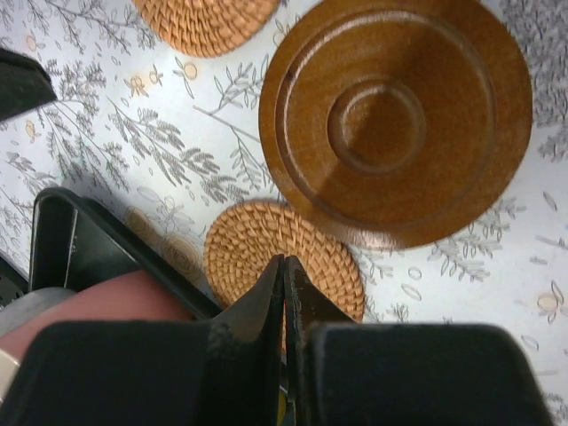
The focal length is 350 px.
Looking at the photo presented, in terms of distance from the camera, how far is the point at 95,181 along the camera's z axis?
0.842 feet

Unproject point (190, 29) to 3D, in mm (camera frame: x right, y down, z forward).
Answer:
(-47, -90, 166)

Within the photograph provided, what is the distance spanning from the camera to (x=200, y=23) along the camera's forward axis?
0.535 ft

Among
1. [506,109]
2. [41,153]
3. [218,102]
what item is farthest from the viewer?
[41,153]

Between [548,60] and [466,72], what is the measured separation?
26 millimetres

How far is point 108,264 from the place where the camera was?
290 mm

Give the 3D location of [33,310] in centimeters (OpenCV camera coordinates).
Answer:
(-20.4, 7.5, 27.6)

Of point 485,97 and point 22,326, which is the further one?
point 22,326

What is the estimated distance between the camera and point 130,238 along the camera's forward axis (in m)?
0.244

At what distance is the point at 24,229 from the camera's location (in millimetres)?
336

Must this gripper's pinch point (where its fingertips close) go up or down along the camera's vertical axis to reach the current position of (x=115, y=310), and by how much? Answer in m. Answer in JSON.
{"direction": "down", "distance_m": 0.040}

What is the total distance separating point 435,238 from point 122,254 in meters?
0.233

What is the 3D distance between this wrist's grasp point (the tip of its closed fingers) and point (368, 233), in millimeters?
42

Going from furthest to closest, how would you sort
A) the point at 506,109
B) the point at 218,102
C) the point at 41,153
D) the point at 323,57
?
1. the point at 41,153
2. the point at 218,102
3. the point at 323,57
4. the point at 506,109

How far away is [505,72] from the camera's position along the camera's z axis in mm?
117

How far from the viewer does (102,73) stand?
212 millimetres

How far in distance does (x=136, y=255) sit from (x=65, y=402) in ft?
0.706

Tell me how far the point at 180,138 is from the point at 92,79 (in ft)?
0.244

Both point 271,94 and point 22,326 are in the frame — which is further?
point 22,326

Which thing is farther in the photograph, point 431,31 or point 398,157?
point 398,157

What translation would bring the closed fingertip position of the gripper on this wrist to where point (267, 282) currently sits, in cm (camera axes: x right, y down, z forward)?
(-0.5, 0.1, -4.4)

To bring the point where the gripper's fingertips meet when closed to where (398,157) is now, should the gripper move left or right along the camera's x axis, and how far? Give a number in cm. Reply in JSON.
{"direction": "right", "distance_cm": 4.8}

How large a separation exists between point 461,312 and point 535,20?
0.124 m

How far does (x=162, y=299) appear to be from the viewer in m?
0.236

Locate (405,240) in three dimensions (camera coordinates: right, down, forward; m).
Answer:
(0.053, 0.011, 0.155)

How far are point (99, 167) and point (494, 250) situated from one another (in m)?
0.250

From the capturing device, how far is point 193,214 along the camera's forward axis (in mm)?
224
